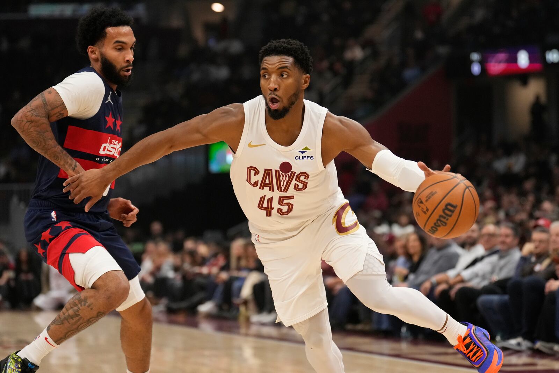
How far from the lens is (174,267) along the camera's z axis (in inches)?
536

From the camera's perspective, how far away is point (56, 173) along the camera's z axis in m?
4.38

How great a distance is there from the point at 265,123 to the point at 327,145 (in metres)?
0.40

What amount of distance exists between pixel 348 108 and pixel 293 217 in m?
14.4

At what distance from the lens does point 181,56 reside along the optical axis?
72.7 feet

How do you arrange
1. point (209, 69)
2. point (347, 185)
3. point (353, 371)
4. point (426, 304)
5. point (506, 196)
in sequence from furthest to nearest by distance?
point (209, 69)
point (347, 185)
point (506, 196)
point (353, 371)
point (426, 304)

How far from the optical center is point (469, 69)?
17.4 metres

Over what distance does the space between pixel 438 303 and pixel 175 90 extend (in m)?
14.2

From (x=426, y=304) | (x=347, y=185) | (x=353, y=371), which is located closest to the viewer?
(x=426, y=304)

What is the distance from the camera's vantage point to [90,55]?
182 inches

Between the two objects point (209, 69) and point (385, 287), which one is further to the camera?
point (209, 69)

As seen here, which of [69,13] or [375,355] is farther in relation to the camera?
[69,13]

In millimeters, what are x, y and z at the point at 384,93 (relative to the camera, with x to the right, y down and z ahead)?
(2736, -2439, 18578)

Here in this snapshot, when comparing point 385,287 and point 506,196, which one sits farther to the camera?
point 506,196

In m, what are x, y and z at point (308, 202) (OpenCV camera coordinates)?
(0.18, 0.10, 4.44)

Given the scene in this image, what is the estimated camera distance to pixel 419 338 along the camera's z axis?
895cm

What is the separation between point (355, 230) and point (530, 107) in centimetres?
1533

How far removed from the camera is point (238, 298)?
1191 centimetres

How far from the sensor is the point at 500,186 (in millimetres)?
14766

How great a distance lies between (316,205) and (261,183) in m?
0.39

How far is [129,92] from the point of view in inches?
877

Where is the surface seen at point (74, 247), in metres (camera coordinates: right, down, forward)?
(-1.21, 0.36, 4.20)

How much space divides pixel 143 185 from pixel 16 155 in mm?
3711
